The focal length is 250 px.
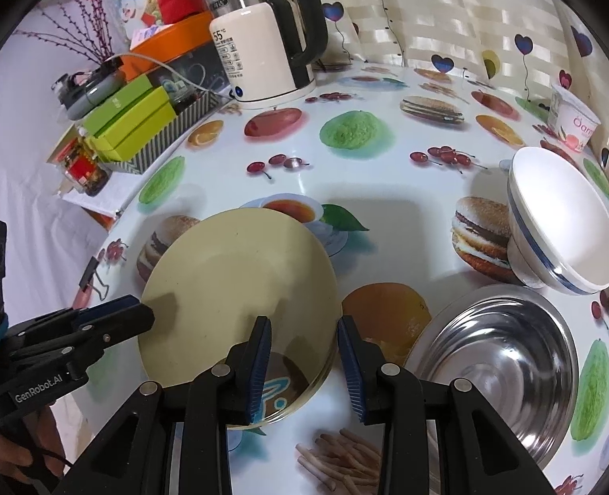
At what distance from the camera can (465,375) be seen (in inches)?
4.51

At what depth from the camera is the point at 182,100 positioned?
0.39 metres

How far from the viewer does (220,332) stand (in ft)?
0.45

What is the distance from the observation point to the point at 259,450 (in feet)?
0.38

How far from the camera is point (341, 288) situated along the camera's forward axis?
0.17 m

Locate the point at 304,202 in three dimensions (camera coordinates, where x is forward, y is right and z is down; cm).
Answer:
(21.5, 0.0, -4.0)

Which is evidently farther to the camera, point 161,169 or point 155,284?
point 161,169

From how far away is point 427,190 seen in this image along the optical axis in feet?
0.64

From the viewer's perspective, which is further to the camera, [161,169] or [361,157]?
[161,169]

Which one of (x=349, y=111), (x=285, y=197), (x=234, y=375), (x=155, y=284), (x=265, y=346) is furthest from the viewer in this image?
(x=349, y=111)

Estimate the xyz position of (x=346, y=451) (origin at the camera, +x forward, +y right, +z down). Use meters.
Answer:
(0.108, 0.026, 0.122)

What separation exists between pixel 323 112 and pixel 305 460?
0.37 metres

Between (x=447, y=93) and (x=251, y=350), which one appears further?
(x=447, y=93)

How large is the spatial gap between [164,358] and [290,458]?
4.22 inches

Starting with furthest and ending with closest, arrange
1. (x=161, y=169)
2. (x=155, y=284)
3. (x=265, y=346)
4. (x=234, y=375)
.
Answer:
1. (x=161, y=169)
2. (x=155, y=284)
3. (x=265, y=346)
4. (x=234, y=375)

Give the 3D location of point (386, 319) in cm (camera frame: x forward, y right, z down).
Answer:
(14.8, 5.3, 4.6)

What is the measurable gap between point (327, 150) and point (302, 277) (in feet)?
0.56

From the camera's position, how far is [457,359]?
122 mm

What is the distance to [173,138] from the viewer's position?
0.37 m

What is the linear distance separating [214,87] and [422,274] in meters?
0.59

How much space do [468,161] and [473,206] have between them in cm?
6.7

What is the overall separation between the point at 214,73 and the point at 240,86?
0.774 feet

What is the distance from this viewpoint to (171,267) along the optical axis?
167 mm
